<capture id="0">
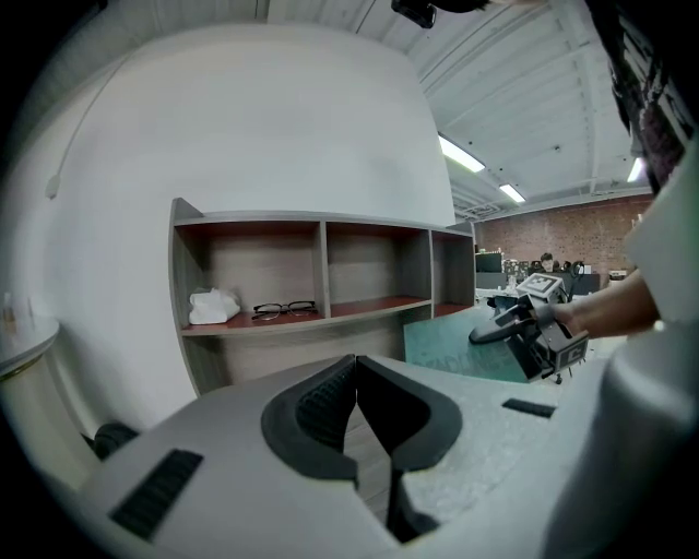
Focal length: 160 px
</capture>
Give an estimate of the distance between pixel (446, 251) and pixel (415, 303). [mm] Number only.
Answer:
362
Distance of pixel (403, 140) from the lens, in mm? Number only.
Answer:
554
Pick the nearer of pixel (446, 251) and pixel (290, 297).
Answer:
pixel (290, 297)
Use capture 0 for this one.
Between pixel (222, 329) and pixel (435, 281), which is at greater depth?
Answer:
pixel (435, 281)
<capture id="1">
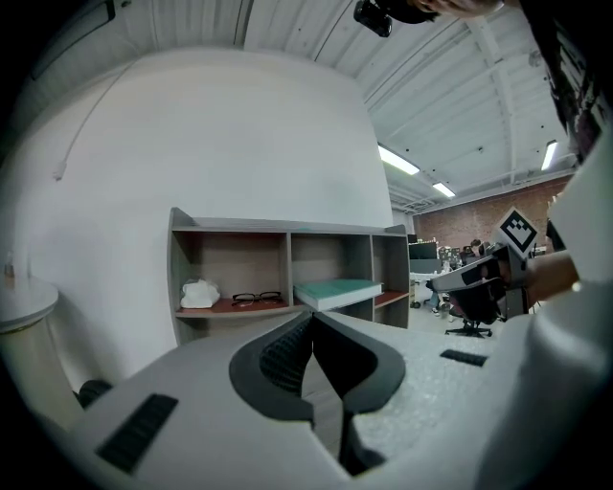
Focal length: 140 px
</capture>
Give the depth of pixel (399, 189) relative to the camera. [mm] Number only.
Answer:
3207
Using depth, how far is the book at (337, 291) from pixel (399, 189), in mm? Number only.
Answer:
3923
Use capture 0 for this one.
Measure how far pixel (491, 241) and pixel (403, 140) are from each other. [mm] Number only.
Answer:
5519
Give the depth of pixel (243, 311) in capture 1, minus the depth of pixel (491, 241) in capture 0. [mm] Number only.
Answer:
-3857
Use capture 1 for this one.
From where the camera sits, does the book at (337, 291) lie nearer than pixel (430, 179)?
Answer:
Yes
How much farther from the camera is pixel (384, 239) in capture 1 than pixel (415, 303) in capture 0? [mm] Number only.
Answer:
283
